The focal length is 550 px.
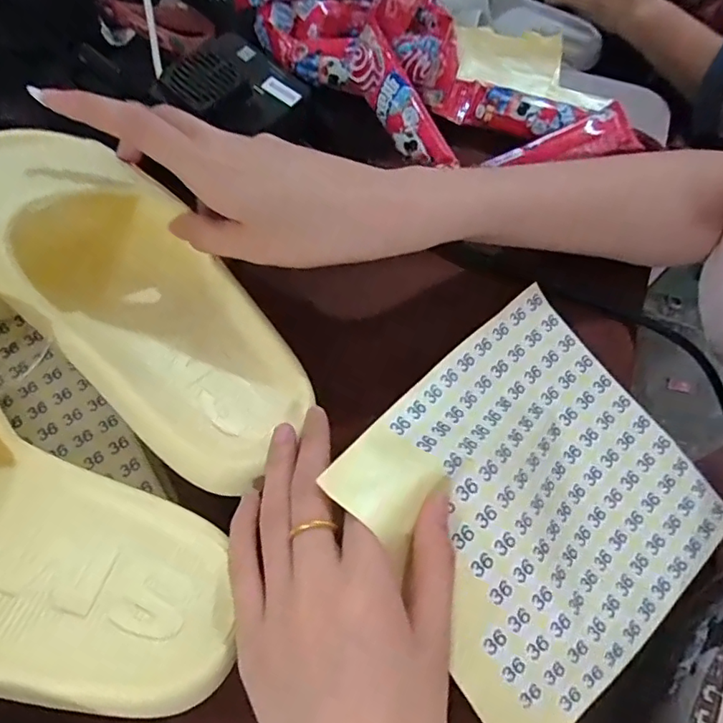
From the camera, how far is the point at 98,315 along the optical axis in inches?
10.74

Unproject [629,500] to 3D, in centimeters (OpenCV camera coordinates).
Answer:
(13.3, 6.9, 28.1)

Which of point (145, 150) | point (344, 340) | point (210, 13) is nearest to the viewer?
point (145, 150)

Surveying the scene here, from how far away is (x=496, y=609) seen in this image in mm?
235

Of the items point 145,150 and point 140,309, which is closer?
point 145,150

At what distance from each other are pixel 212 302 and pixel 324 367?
71 millimetres

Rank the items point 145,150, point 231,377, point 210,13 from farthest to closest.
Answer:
point 210,13, point 231,377, point 145,150

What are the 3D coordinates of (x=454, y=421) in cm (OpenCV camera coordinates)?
(4.3, 2.8, 25.9)

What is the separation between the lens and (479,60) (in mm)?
396

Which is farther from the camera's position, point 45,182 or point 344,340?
point 344,340

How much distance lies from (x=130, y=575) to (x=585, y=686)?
199 millimetres

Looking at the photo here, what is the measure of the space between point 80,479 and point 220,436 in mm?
63

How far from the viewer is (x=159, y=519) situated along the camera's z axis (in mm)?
240

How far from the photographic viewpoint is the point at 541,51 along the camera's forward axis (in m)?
0.390

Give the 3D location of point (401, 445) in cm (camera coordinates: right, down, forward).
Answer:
(1.7, 3.6, 23.8)

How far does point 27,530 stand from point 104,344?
0.087m

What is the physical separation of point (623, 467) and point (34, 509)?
277mm

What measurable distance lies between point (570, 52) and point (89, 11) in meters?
0.670

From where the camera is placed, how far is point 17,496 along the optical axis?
0.754 feet

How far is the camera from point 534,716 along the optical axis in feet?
0.771

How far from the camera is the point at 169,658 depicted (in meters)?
0.209

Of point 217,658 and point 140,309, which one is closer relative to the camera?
point 217,658

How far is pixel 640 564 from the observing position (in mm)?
271
